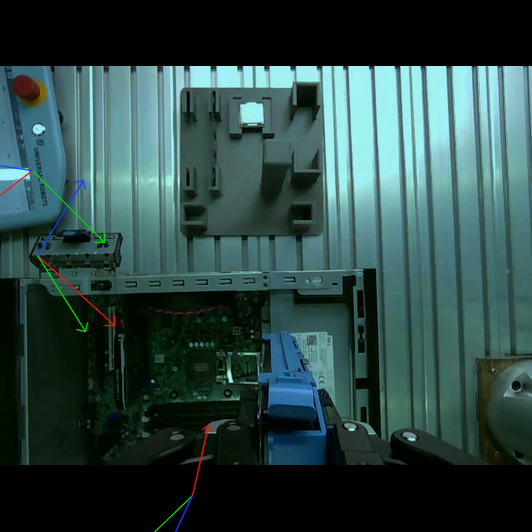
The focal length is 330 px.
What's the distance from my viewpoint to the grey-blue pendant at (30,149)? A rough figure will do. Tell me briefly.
About 0.44 m from the camera.
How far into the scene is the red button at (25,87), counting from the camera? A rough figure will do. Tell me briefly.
Estimated at 0.42 m.
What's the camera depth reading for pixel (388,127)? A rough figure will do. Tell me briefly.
Roughly 0.49 m from the viewpoint.
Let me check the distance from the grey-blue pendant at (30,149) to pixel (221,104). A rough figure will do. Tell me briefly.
0.27 m
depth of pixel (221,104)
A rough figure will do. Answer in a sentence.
I'd estimate 0.47 m.
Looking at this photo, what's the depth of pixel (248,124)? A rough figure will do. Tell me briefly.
0.46 m from the camera.
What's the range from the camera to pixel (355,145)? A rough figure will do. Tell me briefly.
Close to 0.49 m.
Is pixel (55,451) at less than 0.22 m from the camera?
No.
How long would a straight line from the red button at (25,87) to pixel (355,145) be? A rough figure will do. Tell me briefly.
roughly 0.45 m
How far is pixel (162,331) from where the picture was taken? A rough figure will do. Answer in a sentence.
I'd estimate 0.46 m.
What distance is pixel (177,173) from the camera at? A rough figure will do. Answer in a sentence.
It's 0.48 m away.
